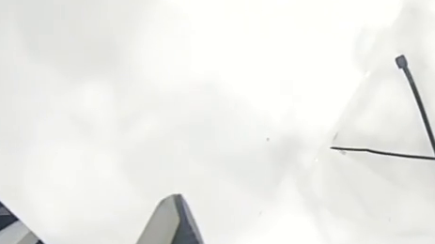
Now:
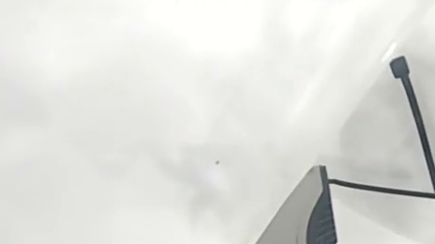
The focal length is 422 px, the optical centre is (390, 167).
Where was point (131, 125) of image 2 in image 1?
[214, 114]
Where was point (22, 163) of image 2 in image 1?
[142, 145]
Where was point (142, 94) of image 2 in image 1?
[223, 92]
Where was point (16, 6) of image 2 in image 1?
[159, 39]
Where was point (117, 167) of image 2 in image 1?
[201, 146]
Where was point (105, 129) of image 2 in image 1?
[198, 118]
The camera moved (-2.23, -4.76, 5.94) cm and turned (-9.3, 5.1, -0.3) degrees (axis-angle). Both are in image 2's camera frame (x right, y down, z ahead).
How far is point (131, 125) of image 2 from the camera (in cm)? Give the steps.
In image 1: (214, 114)
Lens distortion: small
Corrected for the turn = (214, 114) rotated by (9.3, -5.1, 0.3) degrees = (161, 37)
Disparity in y = 37 - 125 = -88 px
Pixels from centre = 37 - 167 = -130 px
Depth = (focal length * move down - pixels from centre * move ahead) / disparity = (422 * (-4.76) - (-130) * 5.94) / (-88) = (-2008.72 - (-772.2)) / (-88) = -1236.52 / (-88) = 14.1 cm
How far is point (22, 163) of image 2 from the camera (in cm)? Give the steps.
In image 1: (142, 145)
Lens distortion: small
Corrected for the turn = (142, 145) rotated by (9.3, -5.1, 0.3) degrees = (82, 70)
Disparity in y = 70 - 163 = -93 px
Pixels from centre = 70 - 167 = -97 px
Depth = (focal length * move down - pixels from centre * move ahead) / disparity = (422 * (-4.76) - (-97) * 5.94) / (-93) = (-2008.72 - (-576.18)) / (-93) = -1432.54 / (-93) = 15.4 cm
